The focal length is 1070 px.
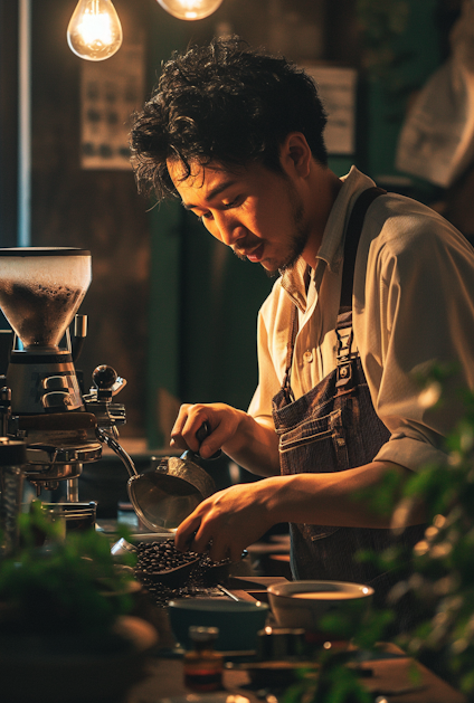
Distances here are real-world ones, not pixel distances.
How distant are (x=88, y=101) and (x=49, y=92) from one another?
14 centimetres

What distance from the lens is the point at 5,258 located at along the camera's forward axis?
2.13 meters

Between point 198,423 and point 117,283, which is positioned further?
point 117,283

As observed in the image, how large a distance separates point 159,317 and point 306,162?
169 centimetres

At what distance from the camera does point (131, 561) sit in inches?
37.5

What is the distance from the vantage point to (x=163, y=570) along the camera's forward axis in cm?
170

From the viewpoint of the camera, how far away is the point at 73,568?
93cm

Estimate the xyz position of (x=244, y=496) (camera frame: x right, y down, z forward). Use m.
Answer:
(0.01, 0.23, 1.73)

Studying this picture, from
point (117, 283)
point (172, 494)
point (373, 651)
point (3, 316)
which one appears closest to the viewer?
point (373, 651)

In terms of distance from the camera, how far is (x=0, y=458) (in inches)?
56.2

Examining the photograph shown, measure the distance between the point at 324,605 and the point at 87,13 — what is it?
5.68 ft

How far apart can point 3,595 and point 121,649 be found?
0.12m

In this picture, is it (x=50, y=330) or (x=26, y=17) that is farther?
(x=26, y=17)

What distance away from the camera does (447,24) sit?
3819mm

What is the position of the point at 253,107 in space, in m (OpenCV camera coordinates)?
(0.03, -0.47, 2.07)

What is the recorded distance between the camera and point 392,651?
1.27 m

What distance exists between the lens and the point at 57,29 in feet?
12.1

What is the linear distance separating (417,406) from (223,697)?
2.57ft

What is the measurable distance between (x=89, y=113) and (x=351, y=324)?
78.2 inches

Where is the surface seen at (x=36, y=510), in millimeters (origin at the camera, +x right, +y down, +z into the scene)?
(-206, 163, 1108)

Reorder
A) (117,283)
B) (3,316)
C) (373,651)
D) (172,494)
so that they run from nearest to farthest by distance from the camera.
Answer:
(373,651) → (172,494) → (3,316) → (117,283)

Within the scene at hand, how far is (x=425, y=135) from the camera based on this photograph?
12.4 ft

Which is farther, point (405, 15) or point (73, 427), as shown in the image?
point (405, 15)
